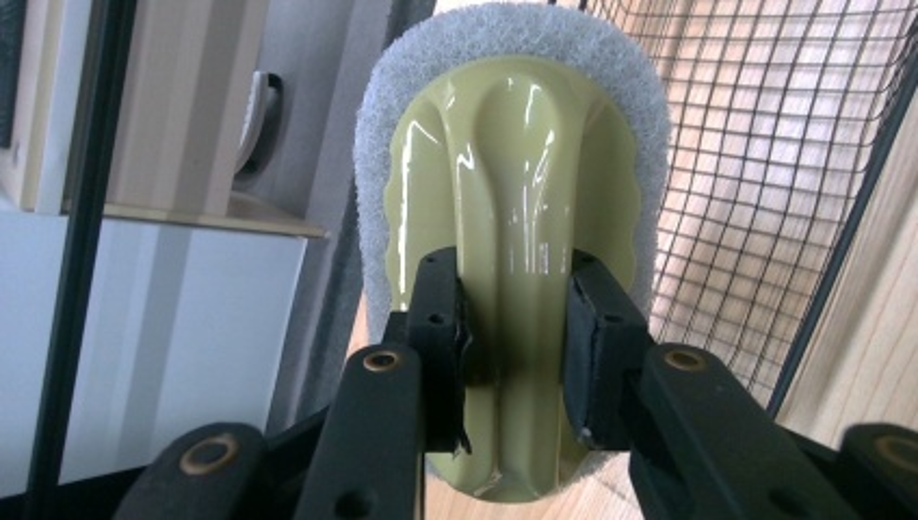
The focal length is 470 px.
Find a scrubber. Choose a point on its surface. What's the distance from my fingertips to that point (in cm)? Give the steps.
Where the fingertips would meet: at (499, 291), depth ≈ 11.4 cm
Scrubber: at (514, 122), depth ≈ 8.8 cm
Forward = object depth - fingertip depth = 8.8 - 11.4 = -2.6 cm
Right of the fingertips ≈ 0.1 cm
Down from the fingertips ≈ -3.3 cm
Total distance = √(forward² + right² + down²) = √((-2.6)² + 0.1² + (-3.3)²) = 4.2 cm
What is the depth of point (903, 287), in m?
0.222
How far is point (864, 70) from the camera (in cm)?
23.5
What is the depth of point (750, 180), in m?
0.265
